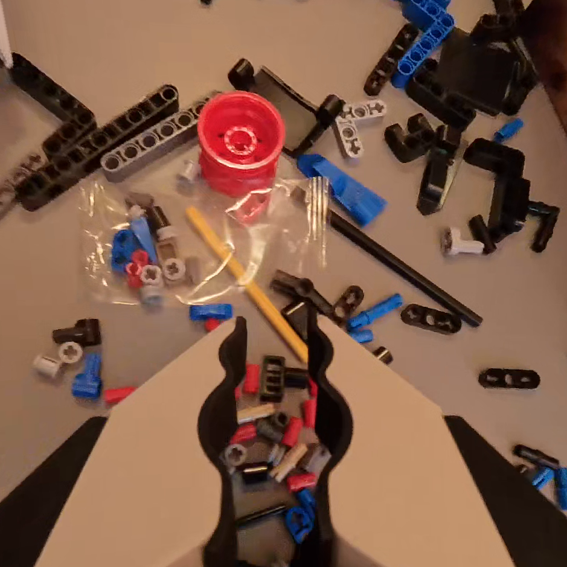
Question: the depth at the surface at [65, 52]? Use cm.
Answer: 20.6 cm.

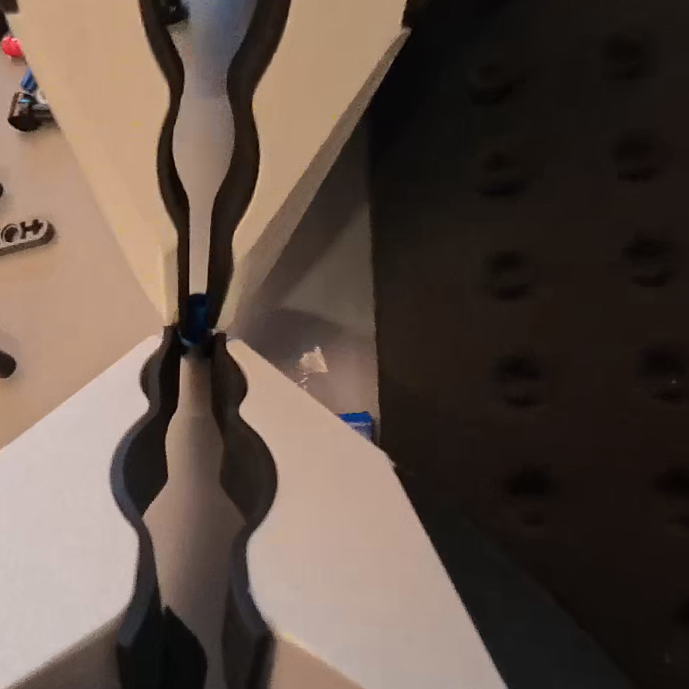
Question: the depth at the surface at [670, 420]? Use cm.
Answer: 12.8 cm.

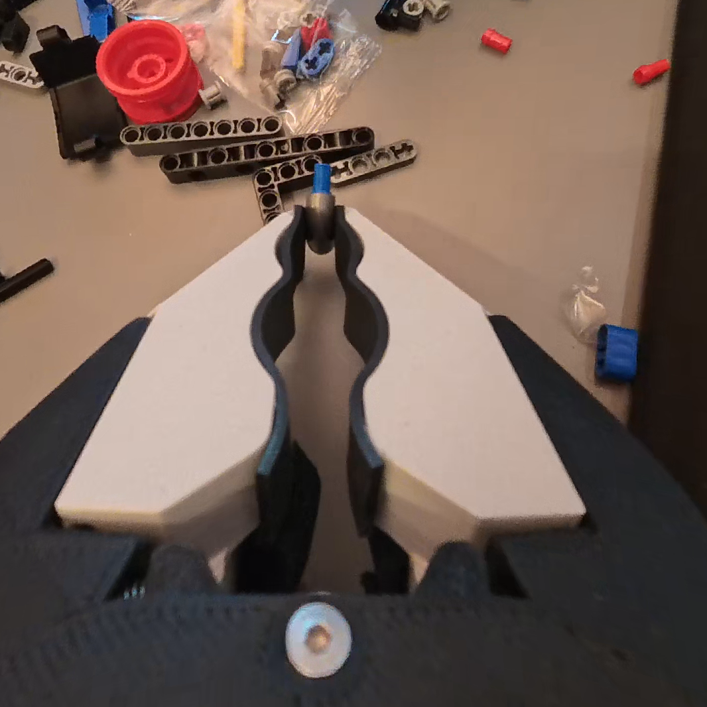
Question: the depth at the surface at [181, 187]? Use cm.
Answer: 17.1 cm.

